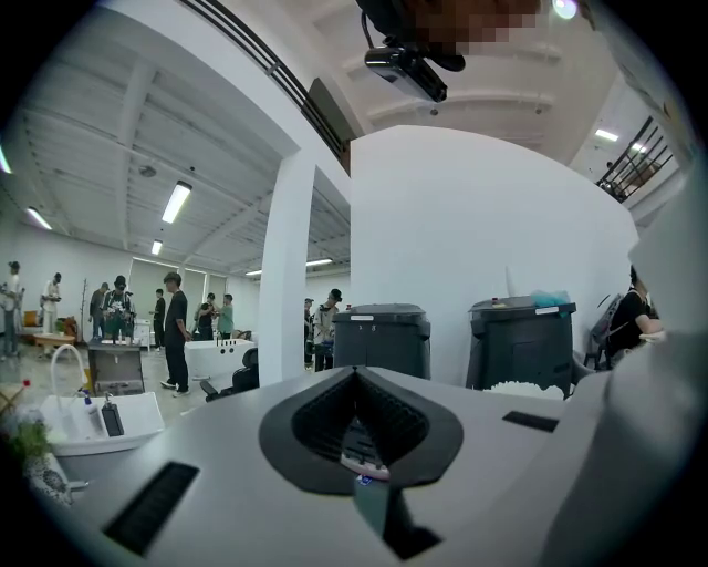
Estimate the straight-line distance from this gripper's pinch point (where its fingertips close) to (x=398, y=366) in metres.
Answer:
0.839

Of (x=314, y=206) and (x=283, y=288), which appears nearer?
(x=283, y=288)

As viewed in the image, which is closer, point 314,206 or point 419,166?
point 419,166

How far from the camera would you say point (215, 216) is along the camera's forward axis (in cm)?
237.2

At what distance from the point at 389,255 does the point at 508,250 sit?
120.7 centimetres

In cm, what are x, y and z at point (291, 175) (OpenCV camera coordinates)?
(-48.8, -87.9, 115.5)

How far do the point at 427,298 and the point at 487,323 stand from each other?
0.831 m

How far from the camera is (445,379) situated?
137.3 centimetres

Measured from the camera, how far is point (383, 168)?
6.383ft

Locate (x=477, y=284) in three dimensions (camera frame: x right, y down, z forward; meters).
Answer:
(1.166, -0.014, 1.362)

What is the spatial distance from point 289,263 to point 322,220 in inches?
83.19

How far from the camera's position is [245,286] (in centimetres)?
549.4

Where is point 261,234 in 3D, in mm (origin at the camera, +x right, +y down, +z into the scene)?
(-1926, -1088, 3217)

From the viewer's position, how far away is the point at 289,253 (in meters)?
1.058

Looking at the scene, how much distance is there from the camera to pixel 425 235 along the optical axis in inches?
63.77

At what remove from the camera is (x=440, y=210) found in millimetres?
1577

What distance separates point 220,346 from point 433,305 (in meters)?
3.909

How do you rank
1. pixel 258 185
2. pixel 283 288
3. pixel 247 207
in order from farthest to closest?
pixel 247 207 > pixel 258 185 > pixel 283 288

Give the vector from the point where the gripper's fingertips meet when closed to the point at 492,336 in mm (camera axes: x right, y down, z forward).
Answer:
(691, 199, 567)

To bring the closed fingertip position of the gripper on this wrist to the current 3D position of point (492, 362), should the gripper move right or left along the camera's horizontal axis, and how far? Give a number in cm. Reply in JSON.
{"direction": "right", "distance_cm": 69.1}

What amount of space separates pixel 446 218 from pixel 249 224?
10.545ft

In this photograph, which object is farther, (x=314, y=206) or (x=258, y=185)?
(x=314, y=206)

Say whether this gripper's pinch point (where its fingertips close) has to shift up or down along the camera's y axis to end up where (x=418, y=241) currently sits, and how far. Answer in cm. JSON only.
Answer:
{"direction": "up", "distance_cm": 50.6}

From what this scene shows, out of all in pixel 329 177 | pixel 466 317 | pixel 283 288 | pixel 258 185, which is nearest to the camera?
pixel 283 288

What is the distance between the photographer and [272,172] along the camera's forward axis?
169.4 centimetres

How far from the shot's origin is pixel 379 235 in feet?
6.019

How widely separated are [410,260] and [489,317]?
3.412ft
